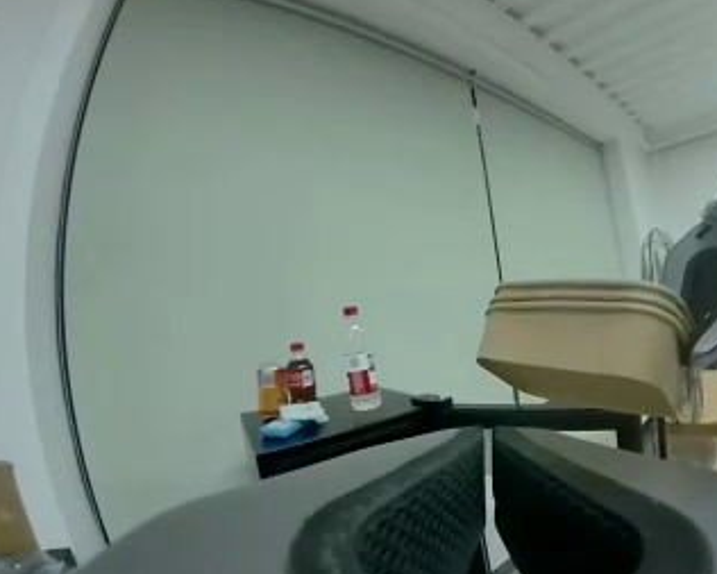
At which pixel can you see any container, and how far away, in m?
=> <586, 343>, 0.18 m
I need to know: is the spot at <525, 57> nearer the camera than the spot at <638, 134> is? Answer yes or no.
=> Yes
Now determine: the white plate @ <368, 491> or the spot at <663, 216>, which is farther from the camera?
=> Not visible
Distance from the spot at <616, 57> to the spot at <509, 223>, in m? Just the number.
=> 1.70
